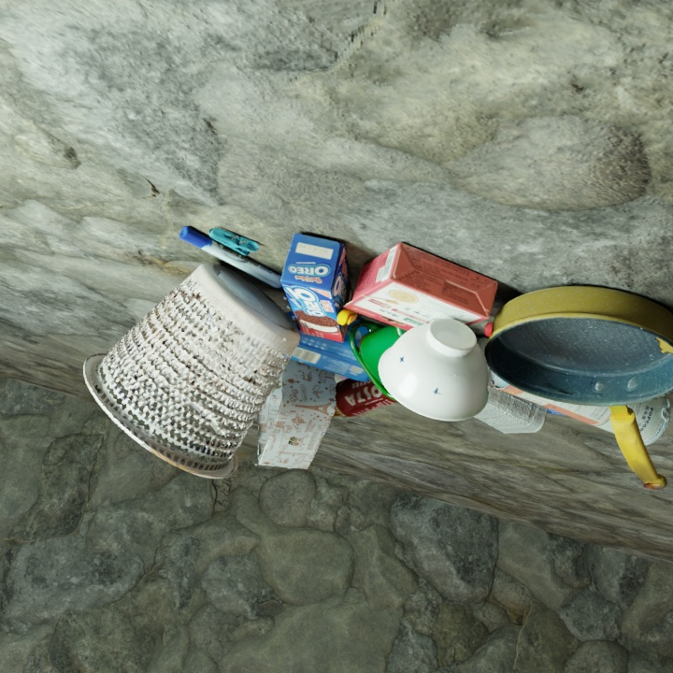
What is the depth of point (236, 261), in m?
0.99
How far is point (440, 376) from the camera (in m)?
0.83
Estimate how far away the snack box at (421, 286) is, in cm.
89.1
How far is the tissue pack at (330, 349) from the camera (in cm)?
113.6
